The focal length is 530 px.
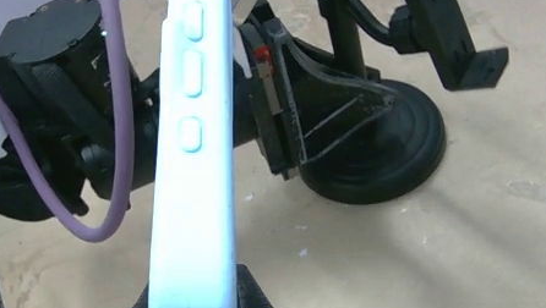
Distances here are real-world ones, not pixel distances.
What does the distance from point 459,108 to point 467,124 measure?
0.017 metres

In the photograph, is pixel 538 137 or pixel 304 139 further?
pixel 538 137

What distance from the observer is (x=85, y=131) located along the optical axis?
0.293 m

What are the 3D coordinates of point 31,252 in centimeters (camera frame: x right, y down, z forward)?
(-21.9, 8.8, 45.4)

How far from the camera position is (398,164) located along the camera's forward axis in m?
0.389

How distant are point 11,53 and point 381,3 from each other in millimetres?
372

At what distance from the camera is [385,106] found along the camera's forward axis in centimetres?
39.5

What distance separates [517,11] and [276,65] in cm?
27.6

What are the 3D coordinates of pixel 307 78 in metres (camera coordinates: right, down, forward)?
(0.020, -0.045, 0.334)

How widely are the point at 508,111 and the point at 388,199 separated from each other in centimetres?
11.2

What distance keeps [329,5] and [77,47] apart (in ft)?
0.493

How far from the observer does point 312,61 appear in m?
0.330

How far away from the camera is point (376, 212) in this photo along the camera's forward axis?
1.270 ft

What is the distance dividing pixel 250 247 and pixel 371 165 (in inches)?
4.17

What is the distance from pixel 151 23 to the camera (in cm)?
64.6

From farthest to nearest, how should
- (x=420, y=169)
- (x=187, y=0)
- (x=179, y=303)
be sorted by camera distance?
(x=420, y=169)
(x=187, y=0)
(x=179, y=303)

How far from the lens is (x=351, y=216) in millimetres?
390

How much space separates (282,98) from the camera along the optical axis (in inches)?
12.53

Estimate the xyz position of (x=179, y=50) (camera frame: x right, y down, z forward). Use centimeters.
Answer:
(-1.7, -1.8, 9.5)

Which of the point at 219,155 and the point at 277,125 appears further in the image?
the point at 277,125

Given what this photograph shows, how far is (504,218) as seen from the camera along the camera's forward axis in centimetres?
35.8

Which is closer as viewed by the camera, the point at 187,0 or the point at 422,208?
the point at 187,0

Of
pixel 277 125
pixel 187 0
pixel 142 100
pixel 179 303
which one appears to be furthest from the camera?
pixel 277 125
